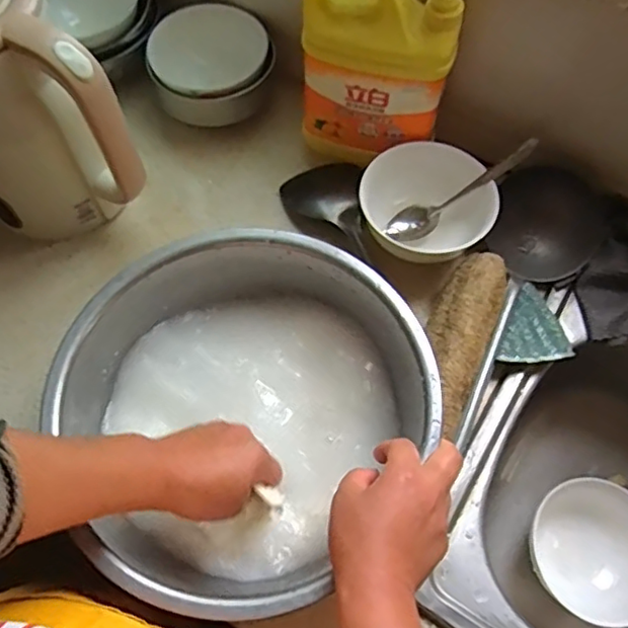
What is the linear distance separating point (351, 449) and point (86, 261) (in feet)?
1.133

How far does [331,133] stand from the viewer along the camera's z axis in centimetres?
66.7

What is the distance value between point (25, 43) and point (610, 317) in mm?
585

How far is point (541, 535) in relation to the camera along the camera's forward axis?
2.106 ft

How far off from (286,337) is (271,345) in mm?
16

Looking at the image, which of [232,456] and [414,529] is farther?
[232,456]

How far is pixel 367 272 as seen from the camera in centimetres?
52.5

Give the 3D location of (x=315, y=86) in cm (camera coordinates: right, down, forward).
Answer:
(0.2, -23.1, 62.1)

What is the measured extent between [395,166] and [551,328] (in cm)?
22.7

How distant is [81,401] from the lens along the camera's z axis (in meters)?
0.506

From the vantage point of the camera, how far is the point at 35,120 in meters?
0.550

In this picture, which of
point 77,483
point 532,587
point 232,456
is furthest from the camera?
point 532,587

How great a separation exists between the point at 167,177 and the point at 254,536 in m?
0.408

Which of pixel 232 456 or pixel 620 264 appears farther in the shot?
pixel 620 264

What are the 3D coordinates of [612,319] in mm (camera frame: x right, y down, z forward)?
(300, 6, 619)

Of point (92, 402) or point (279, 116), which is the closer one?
point (92, 402)

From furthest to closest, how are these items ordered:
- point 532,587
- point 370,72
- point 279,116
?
point 279,116 > point 532,587 > point 370,72

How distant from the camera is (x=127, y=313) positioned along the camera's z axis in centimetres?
53.4

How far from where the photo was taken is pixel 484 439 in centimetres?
57.2

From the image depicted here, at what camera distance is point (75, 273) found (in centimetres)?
64.7

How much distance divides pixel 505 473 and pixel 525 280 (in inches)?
8.54

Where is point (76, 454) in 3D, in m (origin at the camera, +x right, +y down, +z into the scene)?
(-0.150, 0.088, 0.389)

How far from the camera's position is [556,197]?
0.659 metres
